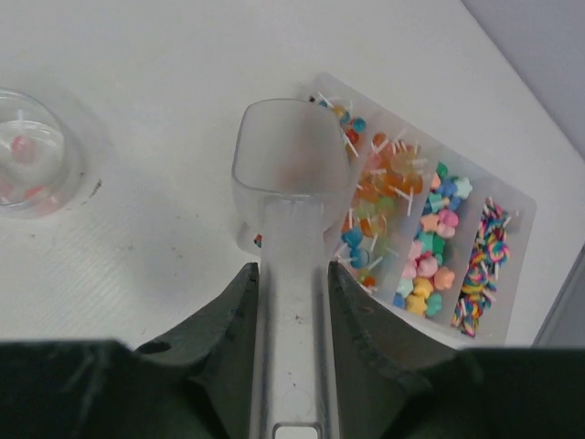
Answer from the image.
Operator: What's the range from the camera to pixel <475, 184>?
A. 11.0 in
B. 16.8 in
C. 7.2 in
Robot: B
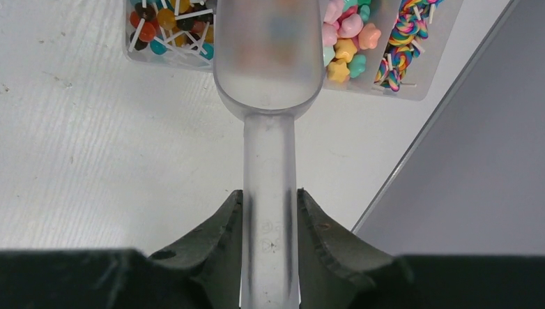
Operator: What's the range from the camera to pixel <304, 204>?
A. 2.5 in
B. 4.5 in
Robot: B
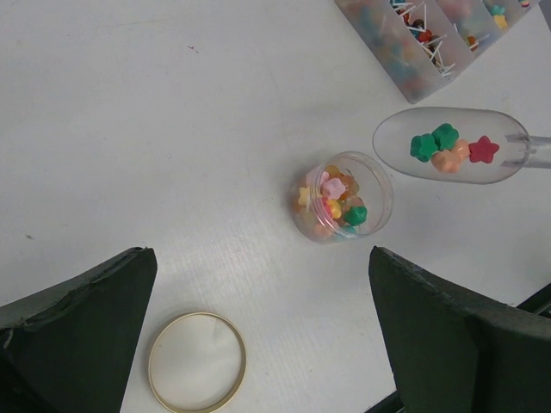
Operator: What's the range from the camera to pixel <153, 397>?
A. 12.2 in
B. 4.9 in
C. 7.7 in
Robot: A
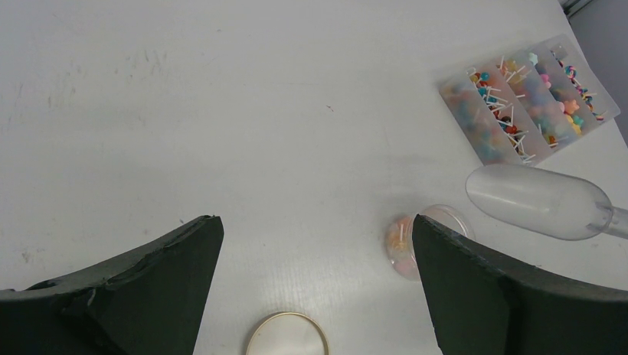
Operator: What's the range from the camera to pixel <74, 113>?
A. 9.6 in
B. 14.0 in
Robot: B
